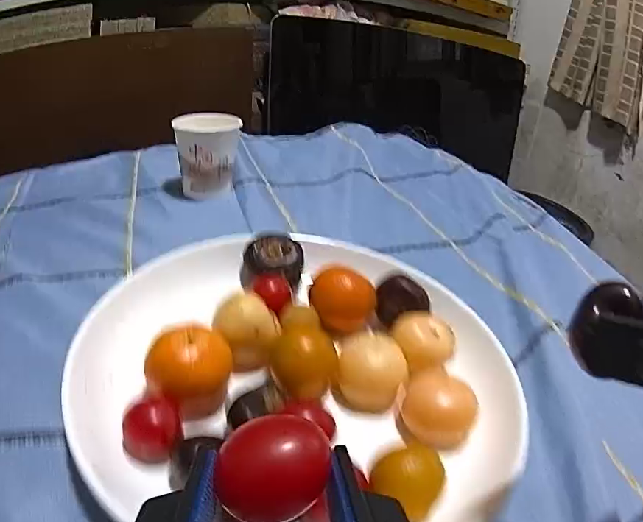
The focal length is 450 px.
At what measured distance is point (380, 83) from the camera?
4.449 feet

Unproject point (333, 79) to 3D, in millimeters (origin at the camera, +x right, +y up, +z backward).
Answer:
(46, 550, -1296)

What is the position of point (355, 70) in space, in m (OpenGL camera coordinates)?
(0.114, 0.588, -1.303)

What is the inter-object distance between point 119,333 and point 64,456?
82mm

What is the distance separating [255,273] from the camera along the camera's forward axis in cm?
31.1

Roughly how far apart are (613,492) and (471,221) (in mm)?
344

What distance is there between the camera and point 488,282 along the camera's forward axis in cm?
40.7

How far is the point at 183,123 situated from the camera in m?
0.452

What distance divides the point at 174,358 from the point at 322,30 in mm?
1232

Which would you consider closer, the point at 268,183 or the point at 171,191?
the point at 171,191

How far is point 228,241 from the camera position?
32.7cm

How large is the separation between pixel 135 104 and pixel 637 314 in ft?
4.257

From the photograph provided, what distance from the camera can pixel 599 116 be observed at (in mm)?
1362

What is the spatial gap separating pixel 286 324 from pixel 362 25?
1242 millimetres

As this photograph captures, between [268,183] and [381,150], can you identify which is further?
[381,150]

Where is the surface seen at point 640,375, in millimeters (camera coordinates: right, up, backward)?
(92, -26, -103)

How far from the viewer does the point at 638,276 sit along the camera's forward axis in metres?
1.310

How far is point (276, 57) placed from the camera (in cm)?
120.6

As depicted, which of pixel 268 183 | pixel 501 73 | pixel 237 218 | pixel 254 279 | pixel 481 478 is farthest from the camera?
pixel 501 73

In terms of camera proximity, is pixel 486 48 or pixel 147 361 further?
pixel 486 48

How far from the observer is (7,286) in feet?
1.024

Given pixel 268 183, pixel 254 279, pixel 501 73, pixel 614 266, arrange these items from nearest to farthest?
pixel 254 279, pixel 268 183, pixel 614 266, pixel 501 73

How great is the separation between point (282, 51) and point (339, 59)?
173mm
